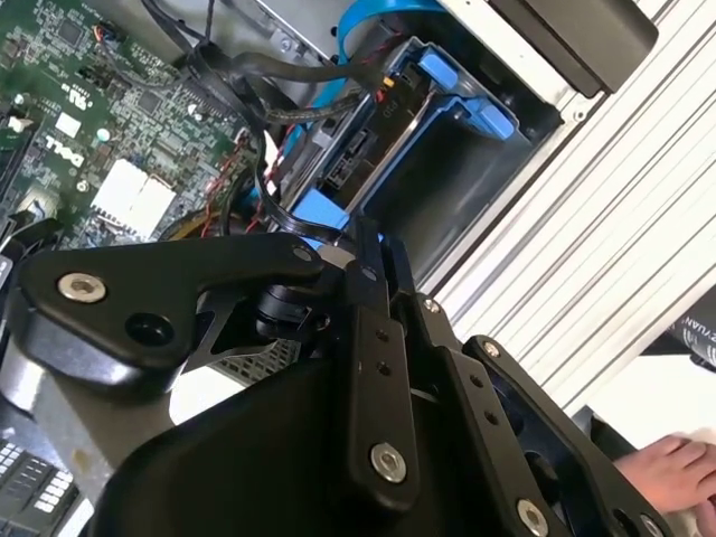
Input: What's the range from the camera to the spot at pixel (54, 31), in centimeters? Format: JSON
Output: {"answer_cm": 28.5}
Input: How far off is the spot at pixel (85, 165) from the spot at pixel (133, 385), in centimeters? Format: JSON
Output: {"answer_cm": 30.7}
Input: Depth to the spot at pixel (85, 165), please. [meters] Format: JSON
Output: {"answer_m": 0.313}
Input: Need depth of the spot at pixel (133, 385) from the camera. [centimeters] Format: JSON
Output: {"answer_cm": 6.7}
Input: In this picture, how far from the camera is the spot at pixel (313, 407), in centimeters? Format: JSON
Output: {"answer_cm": 7.9}
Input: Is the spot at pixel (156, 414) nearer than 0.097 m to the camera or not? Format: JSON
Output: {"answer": true}
